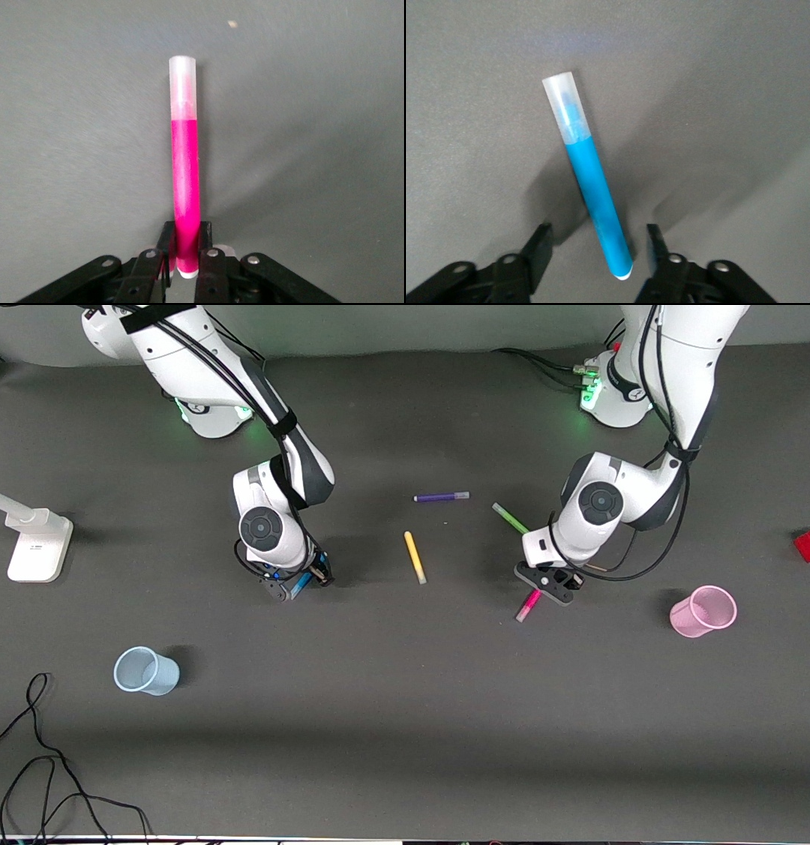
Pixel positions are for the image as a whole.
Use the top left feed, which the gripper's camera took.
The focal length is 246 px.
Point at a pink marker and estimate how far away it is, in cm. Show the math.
Location: (185, 177)
Edge pixels: (182, 56), (188, 278)
Apparent span = sqrt((188 - 182)^2 + (278 - 56)^2) = 222 px
Actual span ≈ 12.8 cm
Distance from the camera = focal length * actual span / apparent span = 246 * 12.8 / 222 = 14.2 cm
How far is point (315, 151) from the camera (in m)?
0.16
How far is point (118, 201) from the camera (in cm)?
16.5
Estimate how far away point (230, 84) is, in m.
0.16
